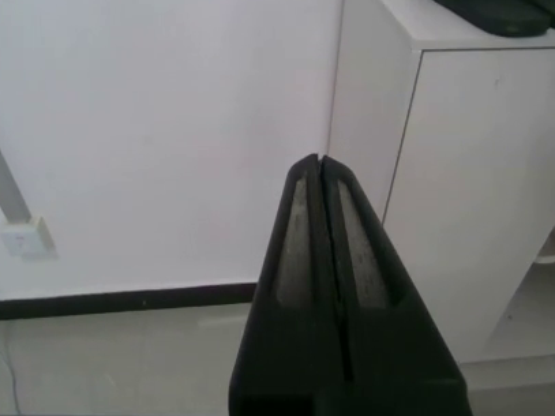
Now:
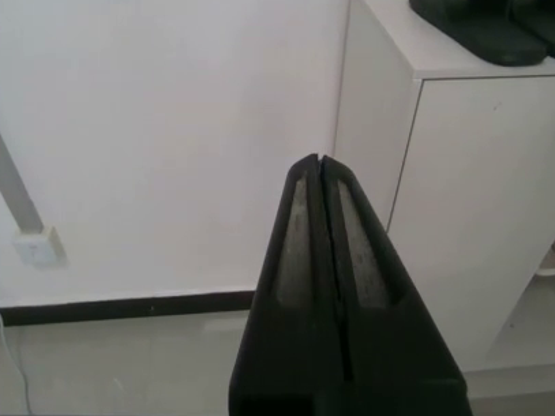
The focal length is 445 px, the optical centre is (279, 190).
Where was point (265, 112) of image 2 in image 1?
[258, 97]
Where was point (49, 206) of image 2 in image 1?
[37, 196]
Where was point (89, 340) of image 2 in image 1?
[79, 334]
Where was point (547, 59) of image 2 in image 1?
[550, 30]
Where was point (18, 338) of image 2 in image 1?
[6, 333]
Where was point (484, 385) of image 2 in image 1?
[482, 376]
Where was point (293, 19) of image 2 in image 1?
[287, 0]
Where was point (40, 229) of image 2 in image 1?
[27, 219]
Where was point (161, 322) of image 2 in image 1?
[154, 316]
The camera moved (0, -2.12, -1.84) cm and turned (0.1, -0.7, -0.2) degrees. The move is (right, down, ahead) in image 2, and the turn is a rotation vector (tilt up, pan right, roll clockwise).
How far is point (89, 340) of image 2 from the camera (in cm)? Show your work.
In image 1: (79, 334)
Lens distortion: small
Corrected for the turn = (79, 334) rotated by (-0.1, 0.7, 0.2) degrees = (85, 333)
Disparity in y = 333 - 340 = -7 px, too small to triangulate
Depth ≈ 102.7 cm
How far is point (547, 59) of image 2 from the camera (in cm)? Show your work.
In image 1: (550, 30)
Lens distortion: small
Corrected for the turn = (550, 30) rotated by (-0.1, 0.7, 0.2) degrees = (558, 31)
Disparity in y = 31 - 59 = -28 px
Pixels from centre = 31 - 190 = -159 px
Depth = (focal length · move down - pixels from centre · move ahead) / disparity = (445 · (-2.12) - (-159) · (-1.84)) / (-28) = (-943.4 - 292.56) / (-28) = -1235.96 / (-28) = 44.1 cm
